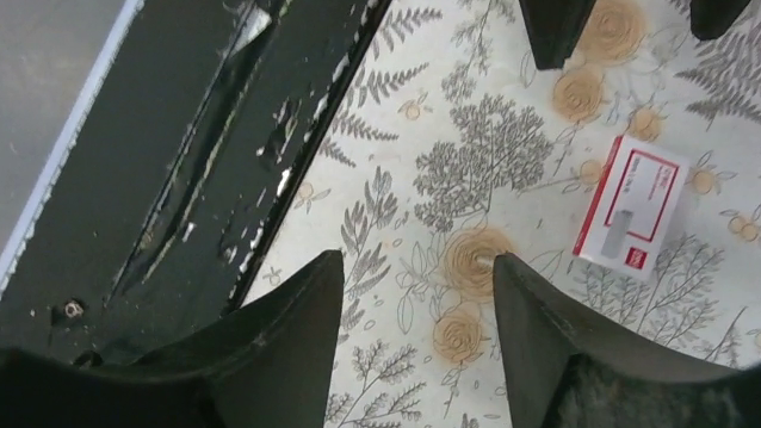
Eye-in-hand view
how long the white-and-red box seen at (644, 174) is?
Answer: 6.8cm.
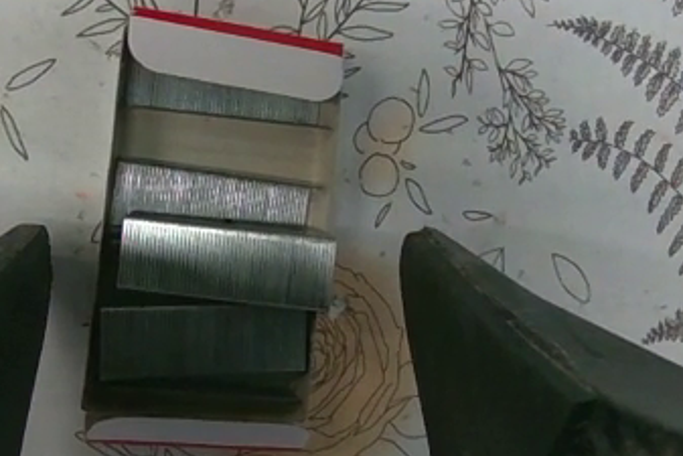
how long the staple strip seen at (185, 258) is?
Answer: 3.6cm.
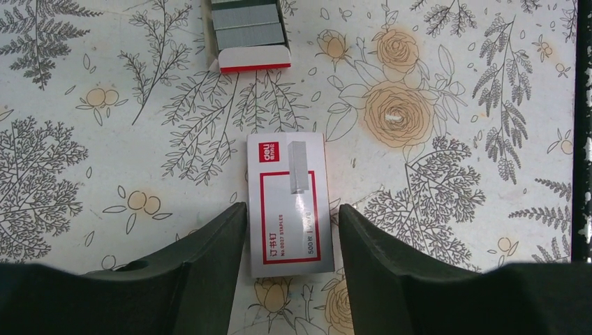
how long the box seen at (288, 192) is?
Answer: 6.8cm.
